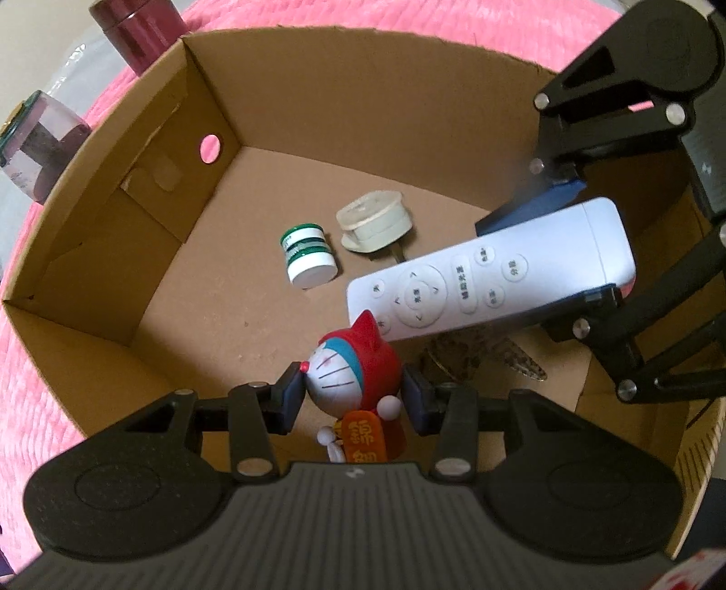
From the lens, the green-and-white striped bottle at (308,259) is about 7.9 inches away.
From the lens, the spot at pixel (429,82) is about 5.9 inches away.
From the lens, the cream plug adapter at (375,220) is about 7.5 inches away.
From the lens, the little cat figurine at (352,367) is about 5.2 inches away.
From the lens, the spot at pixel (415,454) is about 7.2 inches away.
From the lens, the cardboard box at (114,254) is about 7.5 inches away.
